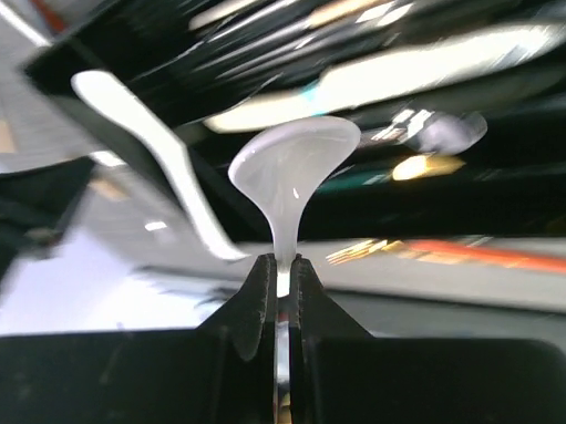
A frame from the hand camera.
please estimate depth for the point at [363, 213]
Measure in m.

0.338

need distance the point at [47, 327] to the point at [549, 105]
Measure in m.

0.765

Need the closer of the point at [146, 217] and the point at [47, 327] to the camera.

point at [146, 217]

how far away is the point at [363, 213] from the point at [22, 133]
Measure in m.

0.431

What's the distance to the point at [22, 133] from the camera position? Measure in m.

0.525

